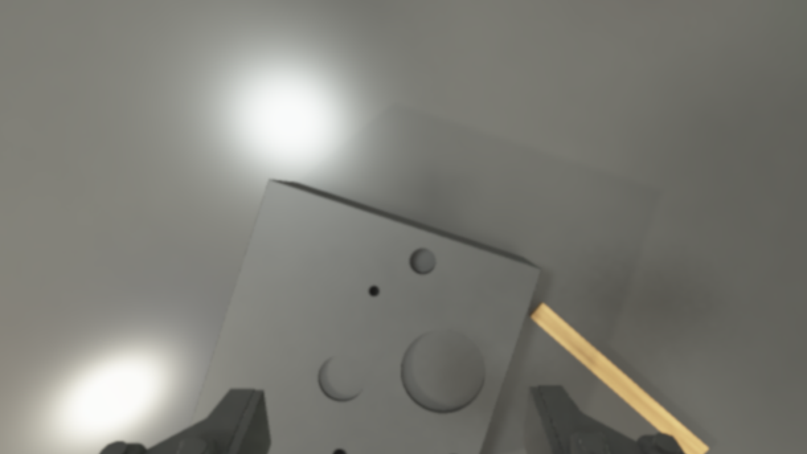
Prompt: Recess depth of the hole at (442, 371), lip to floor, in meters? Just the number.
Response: 0.004

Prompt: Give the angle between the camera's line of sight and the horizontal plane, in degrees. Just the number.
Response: 85

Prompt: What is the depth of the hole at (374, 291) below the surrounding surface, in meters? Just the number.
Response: 0.012

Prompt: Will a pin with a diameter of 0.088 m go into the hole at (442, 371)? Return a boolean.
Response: False

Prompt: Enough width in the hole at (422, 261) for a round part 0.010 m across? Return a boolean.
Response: True

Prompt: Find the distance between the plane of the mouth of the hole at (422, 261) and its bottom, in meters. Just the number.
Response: 0.010

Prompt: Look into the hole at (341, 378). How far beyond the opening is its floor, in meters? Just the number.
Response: 0.003

